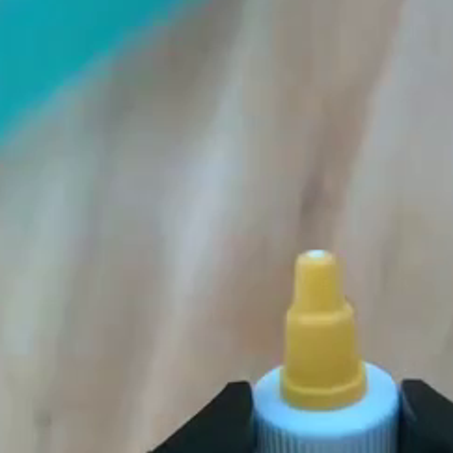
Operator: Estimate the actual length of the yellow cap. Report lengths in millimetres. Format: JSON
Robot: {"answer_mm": 25}
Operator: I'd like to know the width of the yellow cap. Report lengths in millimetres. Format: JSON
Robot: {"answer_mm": 11}
